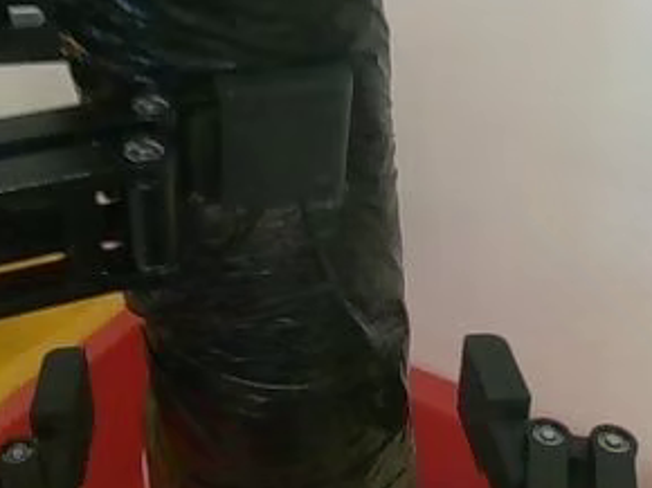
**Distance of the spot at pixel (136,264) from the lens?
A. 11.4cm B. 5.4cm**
A

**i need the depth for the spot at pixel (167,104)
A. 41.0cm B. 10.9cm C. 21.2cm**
B

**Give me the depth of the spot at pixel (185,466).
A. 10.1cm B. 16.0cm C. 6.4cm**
B

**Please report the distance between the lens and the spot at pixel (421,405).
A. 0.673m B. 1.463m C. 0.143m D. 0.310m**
D

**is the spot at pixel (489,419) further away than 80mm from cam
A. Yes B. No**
A

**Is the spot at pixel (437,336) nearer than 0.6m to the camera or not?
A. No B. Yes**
B

